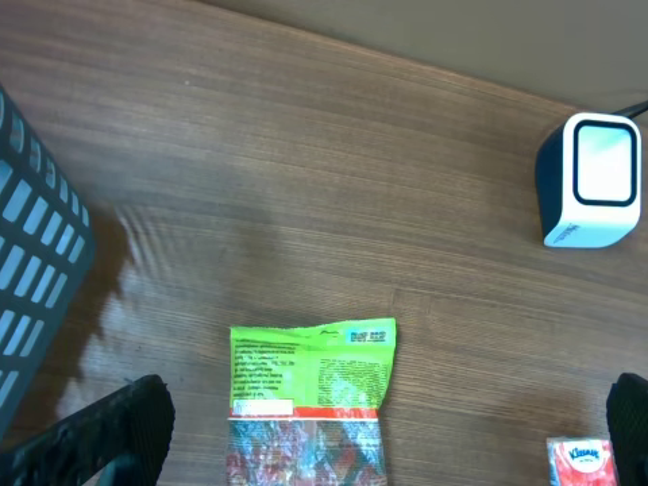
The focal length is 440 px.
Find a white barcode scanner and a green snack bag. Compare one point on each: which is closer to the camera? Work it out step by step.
White barcode scanner: pixel (587, 161), depth ≈ 42.8 cm
Green snack bag: pixel (312, 371), depth ≈ 36.3 cm
Comparison: 36.3 < 42.8
Closer to the camera: green snack bag
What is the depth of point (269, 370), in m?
0.358
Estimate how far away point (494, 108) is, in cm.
52.7
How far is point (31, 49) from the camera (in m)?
0.443
